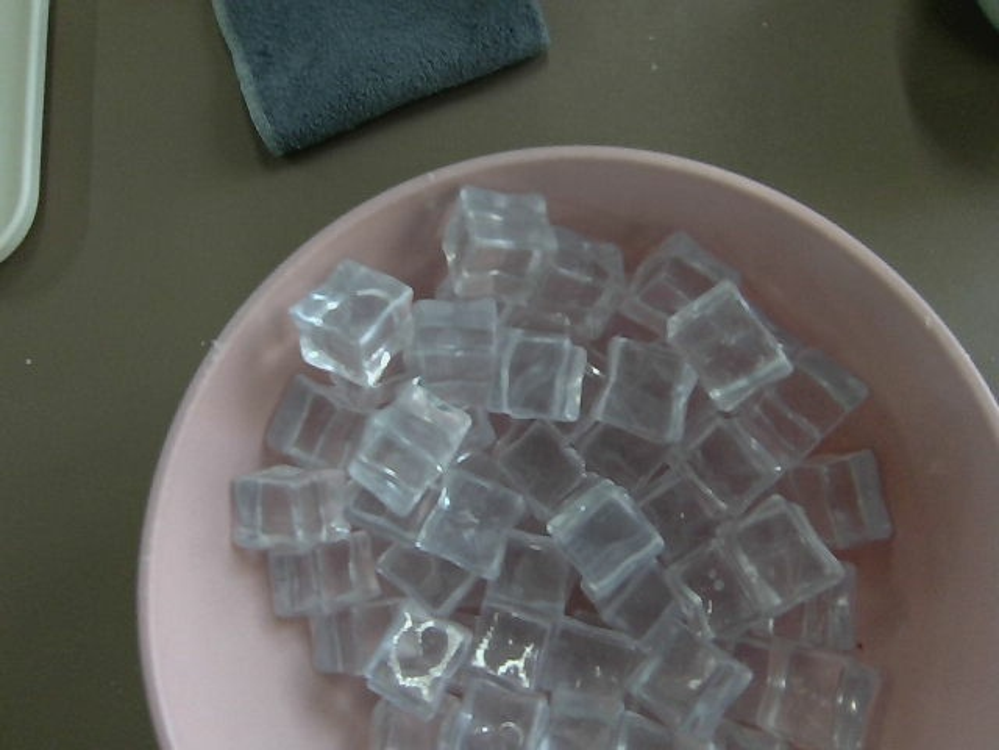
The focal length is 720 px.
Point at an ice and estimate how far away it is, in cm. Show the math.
Position in the image: (351, 321)
Edges: (301, 300), (406, 343)
Apparent span = sqrt((406 - 301)**2 + (343 - 300)**2) = 113 px
Physical span ~ 3.0 cm
Depth = focal length * physical span / apparent span = 720 * 3.0 / 113 = 19.1 cm
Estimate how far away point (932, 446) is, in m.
0.17
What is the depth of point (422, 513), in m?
0.21
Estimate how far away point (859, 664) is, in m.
0.18
